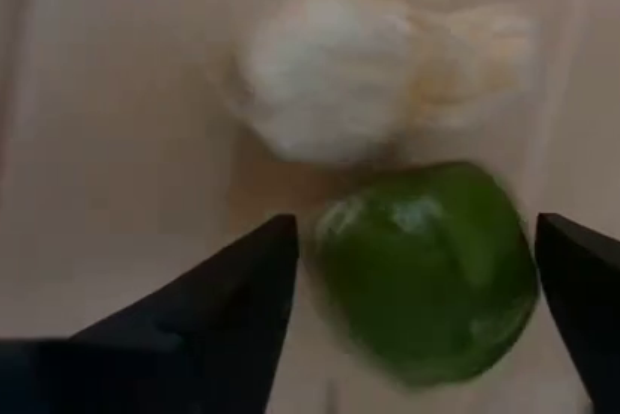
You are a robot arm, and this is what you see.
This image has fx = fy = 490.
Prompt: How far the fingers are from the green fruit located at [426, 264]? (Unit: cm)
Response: 1.6

